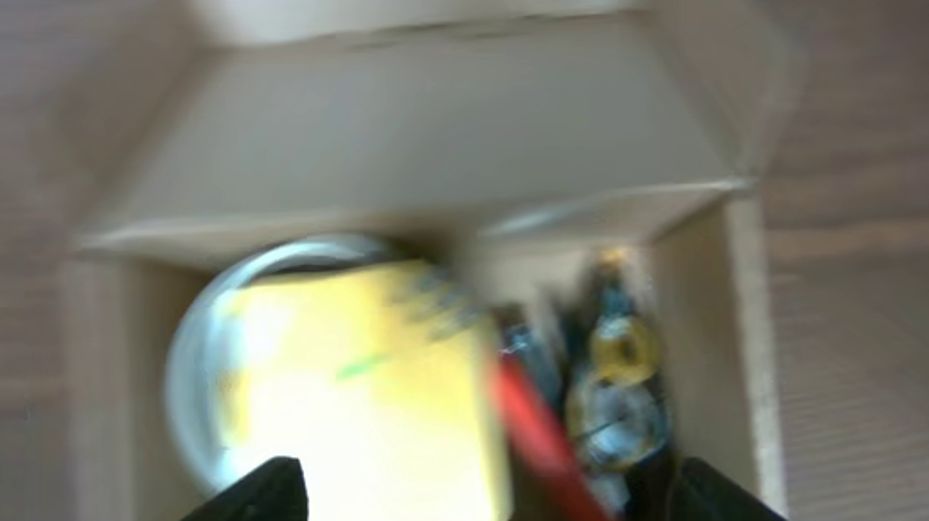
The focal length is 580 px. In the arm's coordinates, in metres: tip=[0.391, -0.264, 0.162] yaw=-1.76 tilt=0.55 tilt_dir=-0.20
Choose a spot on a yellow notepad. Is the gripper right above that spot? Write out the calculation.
Yellow notepad: pixel (357, 394)
Spot straight below the gripper: (477, 431)
Error right in the image ~ -0.034 m
Error up in the image ~ 0.009 m
Image right, in the arm's axes = (cos(yaw), sin(yaw)) = (cos(-1.76), sin(-1.76)) = (-0.188, -0.982)
Image up, in the arm's axes = (-sin(yaw), cos(yaw)) = (0.982, -0.188)
Move = error right * image right + error up * image up = -0.034 * (-0.188, -0.982) + 0.009 * (0.982, -0.188) = (0.015, 0.032) m
New position = tip + move = (0.391, -0.264) + (0.015, 0.032) = (0.406, -0.232) m
Length of the move = sqrt(0.015**2 + 0.032**2) = 0.035 m
Lined up (within 0.02 m)? 0.035 >= 0.02, so no
